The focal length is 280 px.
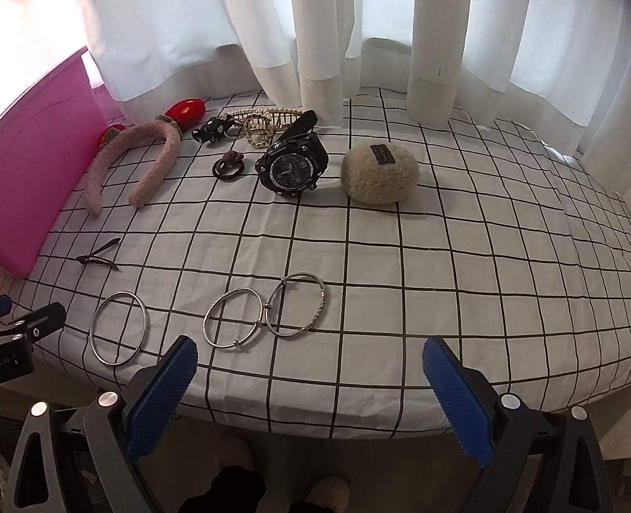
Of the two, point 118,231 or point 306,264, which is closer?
point 306,264

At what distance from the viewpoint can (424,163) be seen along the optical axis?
29.1 centimetres

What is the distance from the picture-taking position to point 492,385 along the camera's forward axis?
0.558ft

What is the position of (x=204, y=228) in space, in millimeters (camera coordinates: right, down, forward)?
(-104, -27, 251)

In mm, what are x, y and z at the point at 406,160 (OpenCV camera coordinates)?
(82, -87, 238)

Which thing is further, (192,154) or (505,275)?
(192,154)

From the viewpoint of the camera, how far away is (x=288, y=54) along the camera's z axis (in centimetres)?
29.5

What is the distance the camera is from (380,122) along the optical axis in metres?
0.33

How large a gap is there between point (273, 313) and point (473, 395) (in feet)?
0.53

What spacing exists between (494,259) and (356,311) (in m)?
0.14

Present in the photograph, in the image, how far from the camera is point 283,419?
0.588 feet

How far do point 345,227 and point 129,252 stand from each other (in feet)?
0.71

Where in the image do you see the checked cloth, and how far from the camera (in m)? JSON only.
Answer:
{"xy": [446, 252], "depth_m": 0.231}

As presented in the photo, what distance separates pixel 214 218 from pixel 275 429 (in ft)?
0.63

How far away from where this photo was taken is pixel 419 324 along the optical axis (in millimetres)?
200

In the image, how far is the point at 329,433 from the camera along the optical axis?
0.595 feet

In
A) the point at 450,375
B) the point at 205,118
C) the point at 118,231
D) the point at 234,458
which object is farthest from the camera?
the point at 234,458

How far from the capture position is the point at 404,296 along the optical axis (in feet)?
0.70
